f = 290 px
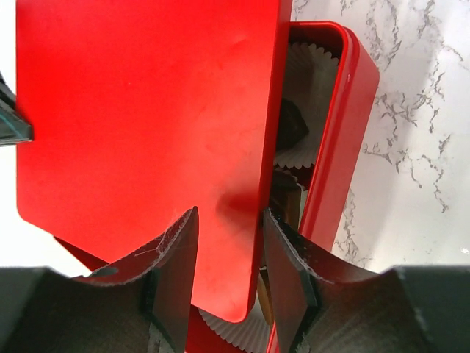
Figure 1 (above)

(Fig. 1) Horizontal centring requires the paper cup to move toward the left.
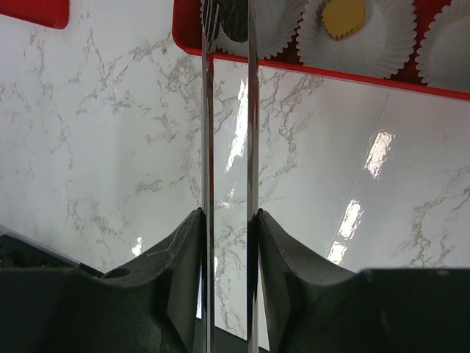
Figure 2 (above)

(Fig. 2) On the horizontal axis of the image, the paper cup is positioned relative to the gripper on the right.
